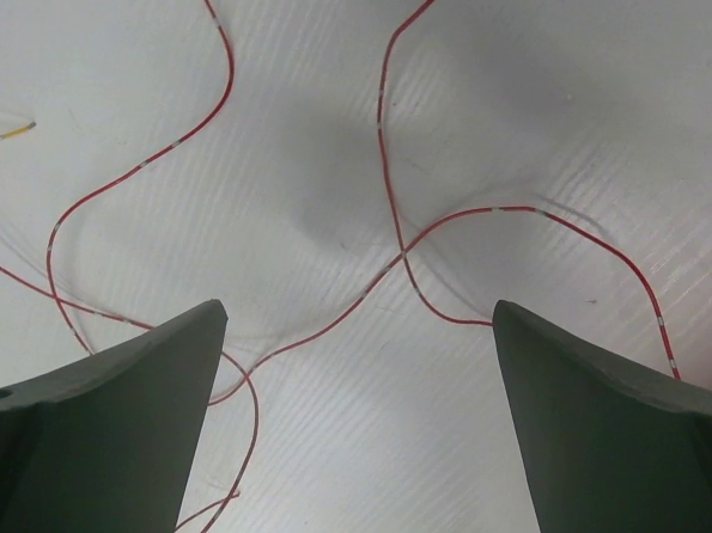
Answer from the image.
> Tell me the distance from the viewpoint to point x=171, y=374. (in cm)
11.1 centimeters
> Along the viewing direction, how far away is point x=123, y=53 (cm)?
18.0 centimeters
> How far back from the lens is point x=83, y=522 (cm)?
7.9 centimeters
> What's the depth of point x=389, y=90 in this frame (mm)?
166 millimeters
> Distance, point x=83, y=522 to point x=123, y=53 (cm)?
16.8 centimeters
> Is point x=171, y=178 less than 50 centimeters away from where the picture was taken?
yes
